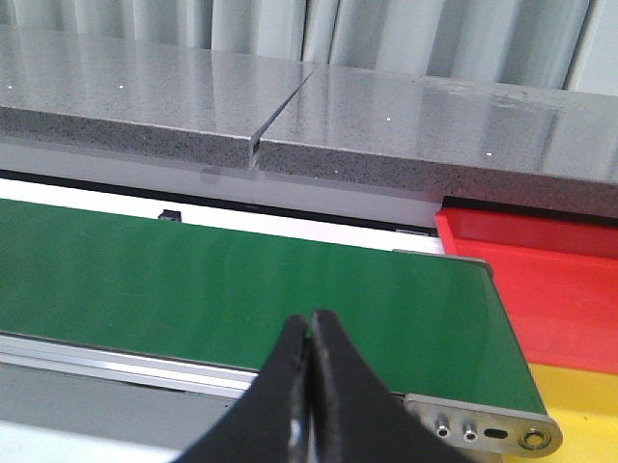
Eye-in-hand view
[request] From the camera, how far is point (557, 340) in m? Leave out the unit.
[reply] 0.406
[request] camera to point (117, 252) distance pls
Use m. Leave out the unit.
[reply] 0.346
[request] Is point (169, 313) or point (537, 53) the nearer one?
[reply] point (169, 313)
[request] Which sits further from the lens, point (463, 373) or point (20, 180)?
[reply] point (20, 180)
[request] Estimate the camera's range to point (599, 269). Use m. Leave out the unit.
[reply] 0.522
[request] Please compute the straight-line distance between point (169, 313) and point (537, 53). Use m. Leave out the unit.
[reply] 1.080
